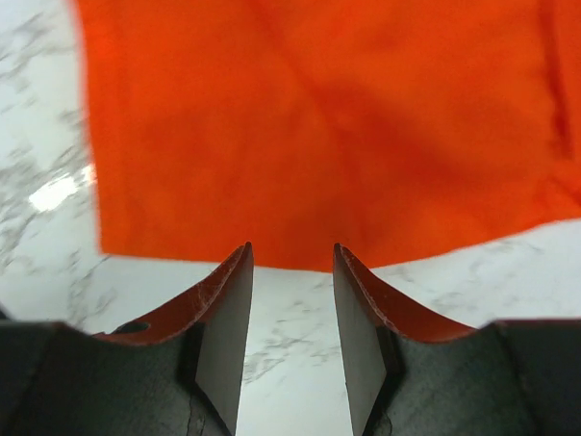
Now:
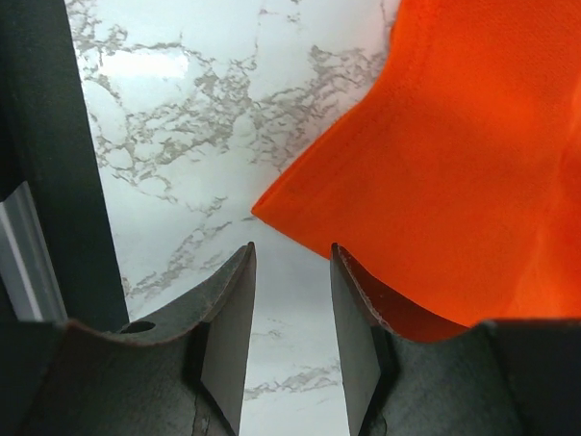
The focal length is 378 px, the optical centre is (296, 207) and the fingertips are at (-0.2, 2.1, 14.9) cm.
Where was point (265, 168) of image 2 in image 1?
[90, 215]
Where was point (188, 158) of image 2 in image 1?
[27, 235]
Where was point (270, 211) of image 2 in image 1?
[115, 244]
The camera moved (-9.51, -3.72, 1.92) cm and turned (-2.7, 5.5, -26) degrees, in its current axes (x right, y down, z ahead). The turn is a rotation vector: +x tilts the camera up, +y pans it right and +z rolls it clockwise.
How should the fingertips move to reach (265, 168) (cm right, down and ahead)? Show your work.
Same point in image 1: (90, 215)
Lens distortion: small
With the camera's turn undone = (90, 215) rotated by (2.7, -5.5, 26) degrees = (63, 92)
Disparity in x = 63 - 265 = -202 px
Pixels from centre = 63 - 296 = -233 px
Depth = (focal length * move right - pixels from centre * move ahead) / disparity = (378 * (-9.51) - (-233) * 1.92) / (-202) = (-3594.78 - (-447.36)) / (-202) = -3147.42 / (-202) = 15.6 cm
Right of the camera = (x - centre x) * depth / focal length = (265 - 296) * 15.6 / 378 = -1.3 cm
Down from the camera = (y - centre y) * depth / focal length = (168 - 207) * 15.6 / 378 = -1.6 cm
From the fingertips = (right, down, depth) - fingertips = (-1.3, -1.6, 15.6) - (-0.2, 2.1, 14.9) = (-1.1, -3.7, 0.7) cm
Would closing now pinch that exact spot? no
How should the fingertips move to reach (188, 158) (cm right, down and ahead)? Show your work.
Same point in image 1: (27, 235)
Lens distortion: small
With the camera's turn undone = (27, 235) rotated by (2.7, -5.5, 26) degrees = (-12, 80)
Disparity in x = -12 - 188 = -200 px
Pixels from centre = -12 - 296 = -308 px
Depth = (focal length * move right - pixels from centre * move ahead) / disparity = (378 * (-9.51) - (-308) * 1.92) / (-200) = (-3594.78 - (-591.36)) / (-200) = -3003.42 / (-200) = 15.0 cm
Right of the camera = (x - centre x) * depth / focal length = (188 - 296) * 15.0 / 378 = -4.3 cm
Down from the camera = (y - centre y) * depth / focal length = (158 - 207) * 15.0 / 378 = -1.9 cm
From the fingertips = (right, down, depth) - fingertips = (-4.3, -1.9, 15.0) - (-0.2, 2.1, 14.9) = (-4.1, -4.0, 0.1) cm
Would closing now pinch that exact spot? no
